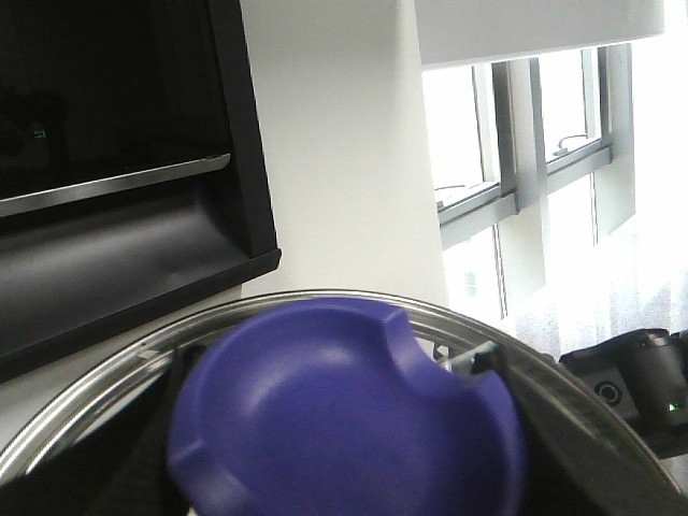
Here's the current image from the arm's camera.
distance from camera to pixel (544,401):
4 inches
additional distance pixel (165,191) beyond pixel (143,393):
16 inches
pixel (168,41) depth from viewpoint:
19 inches
